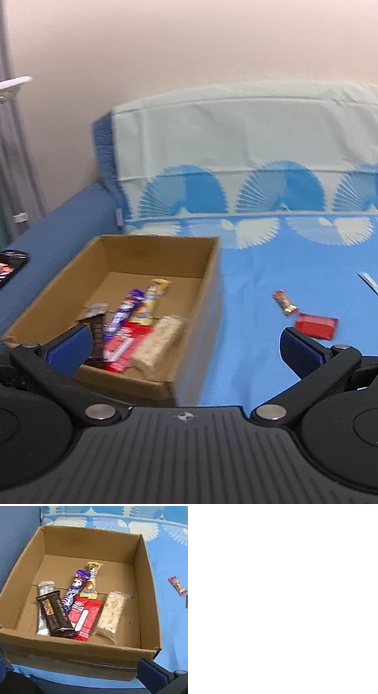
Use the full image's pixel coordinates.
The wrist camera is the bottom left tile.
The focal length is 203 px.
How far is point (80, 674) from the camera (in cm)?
38.4
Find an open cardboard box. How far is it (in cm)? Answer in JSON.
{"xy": [12, 580], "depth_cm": 40.4}
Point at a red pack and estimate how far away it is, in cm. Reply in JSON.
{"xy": [86, 617], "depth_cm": 43.8}
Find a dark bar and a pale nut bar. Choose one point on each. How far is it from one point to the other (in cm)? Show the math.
Dark bar: pixel (55, 616), depth ≈ 42.0 cm
Pale nut bar: pixel (112, 613), depth ≈ 42.0 cm
Gap in the image plane ≈ 12.0 cm
Depth gap = 42.0 - 42.0 = 0.0 cm
Distance = sqrt(gap in the image plane^2 + depth gap^2) = sqrt(12.0^2 + 0.0^2) = 12.0 cm
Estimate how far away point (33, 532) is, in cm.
61.6
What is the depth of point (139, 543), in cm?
50.3
